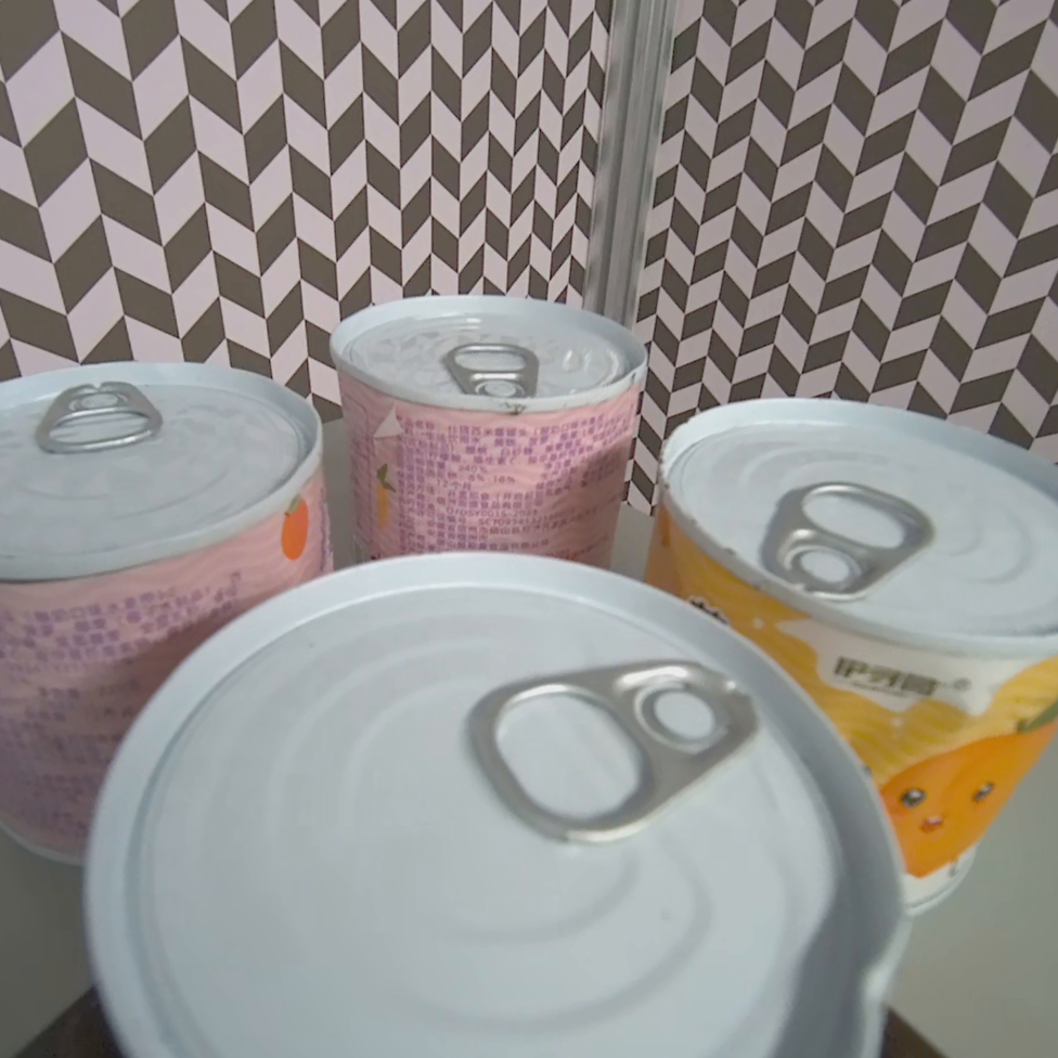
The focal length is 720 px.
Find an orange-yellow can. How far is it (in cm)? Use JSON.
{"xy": [938, 578], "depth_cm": 10.6}
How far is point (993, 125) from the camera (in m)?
0.407
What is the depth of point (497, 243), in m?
0.512
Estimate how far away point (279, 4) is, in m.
0.346
